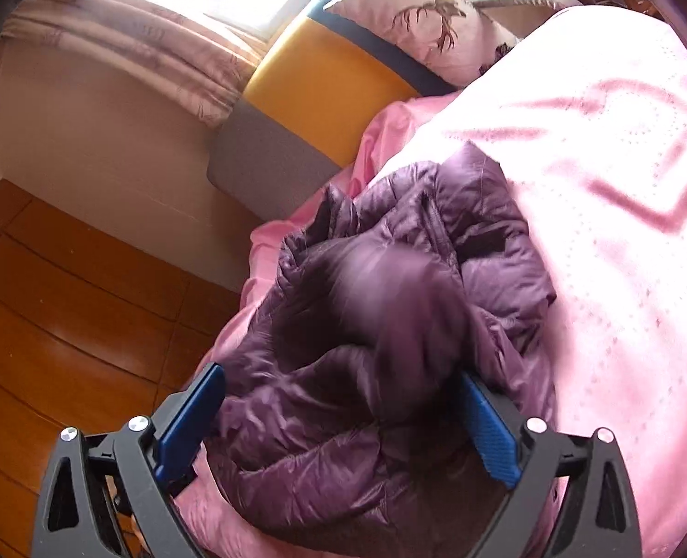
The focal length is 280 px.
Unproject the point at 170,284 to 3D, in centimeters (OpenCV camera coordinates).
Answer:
(-104.6, 2.6, 150.1)

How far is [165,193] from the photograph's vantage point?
4.087ft

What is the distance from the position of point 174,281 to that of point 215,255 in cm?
31.8

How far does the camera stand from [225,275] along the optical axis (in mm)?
1694

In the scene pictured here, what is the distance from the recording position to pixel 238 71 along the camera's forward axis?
82.4cm

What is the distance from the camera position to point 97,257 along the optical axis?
1.21 metres

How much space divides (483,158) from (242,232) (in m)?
1.45

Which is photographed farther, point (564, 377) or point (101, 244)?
point (101, 244)

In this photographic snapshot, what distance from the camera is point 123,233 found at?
4.471 feet

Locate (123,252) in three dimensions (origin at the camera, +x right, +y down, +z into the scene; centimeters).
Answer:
(-134.6, -17.6, 135.9)

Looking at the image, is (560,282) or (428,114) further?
(428,114)

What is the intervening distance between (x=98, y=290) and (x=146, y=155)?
0.77 m

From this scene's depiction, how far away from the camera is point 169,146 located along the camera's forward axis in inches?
42.22

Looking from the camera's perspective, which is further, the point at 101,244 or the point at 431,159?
the point at 101,244

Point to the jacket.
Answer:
(488, 275)

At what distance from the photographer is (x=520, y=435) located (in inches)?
2.61

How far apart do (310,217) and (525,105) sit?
862 millimetres

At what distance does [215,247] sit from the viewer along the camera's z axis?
60.13 inches
